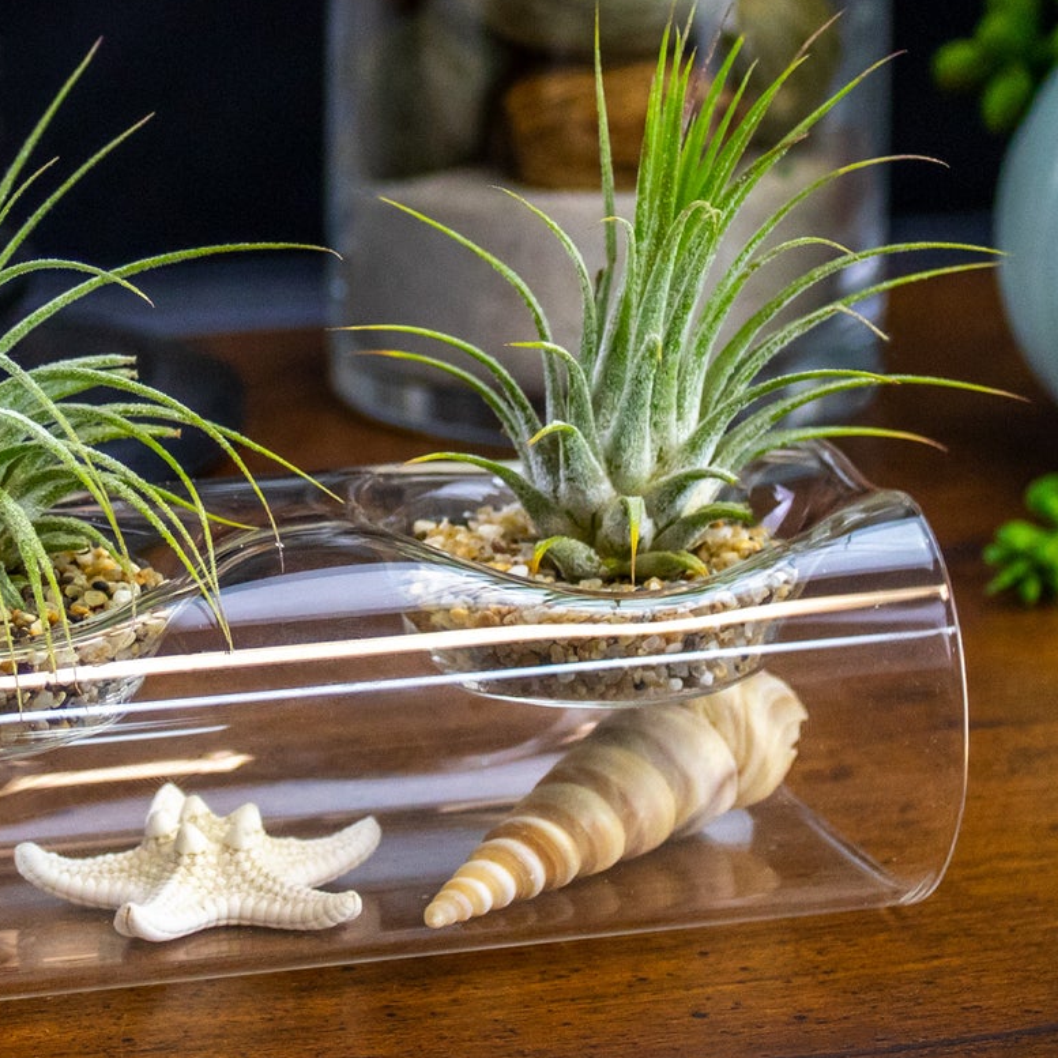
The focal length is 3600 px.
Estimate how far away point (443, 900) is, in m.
0.488
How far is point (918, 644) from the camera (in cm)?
51.4
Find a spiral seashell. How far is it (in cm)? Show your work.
Pixel: (629, 793)
Opposite edges: (425, 911), (798, 699)
Apparent size = sqrt((798 - 425)**2 + (911 - 699)**2) = 429 px
Actual size ~ 6.0 cm
Depth = focal length * actual size / apparent size = 3600 * 6.0 / 429 = 50.3 cm
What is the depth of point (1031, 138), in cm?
67.2
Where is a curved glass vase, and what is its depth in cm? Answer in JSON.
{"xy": [258, 734], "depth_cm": 49.6}
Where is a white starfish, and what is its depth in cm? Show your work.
Pixel: (209, 872)
Opposite edges: (19, 872), (373, 853)
Apparent size = sqrt((373 - 19)**2 + (872 - 853)**2) = 355 px
Actual size ~ 4.8 cm
Depth = focal length * actual size / apparent size = 3600 * 4.8 / 355 = 48.7 cm
